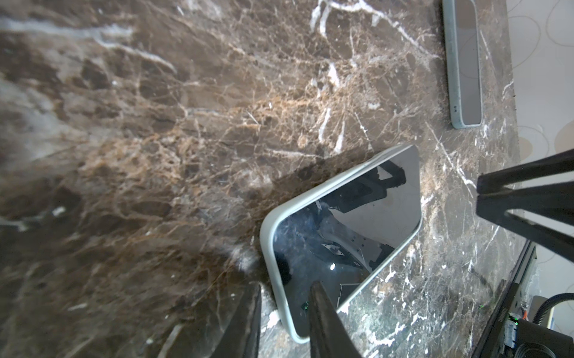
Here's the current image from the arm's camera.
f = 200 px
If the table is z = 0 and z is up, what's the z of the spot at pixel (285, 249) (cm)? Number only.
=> 1.6
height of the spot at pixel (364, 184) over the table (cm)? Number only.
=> 1.6
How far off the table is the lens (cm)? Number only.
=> 10.0
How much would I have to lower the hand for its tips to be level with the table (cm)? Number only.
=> 1.8
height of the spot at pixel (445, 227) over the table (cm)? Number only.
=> 0.0
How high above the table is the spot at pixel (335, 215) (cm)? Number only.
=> 1.6
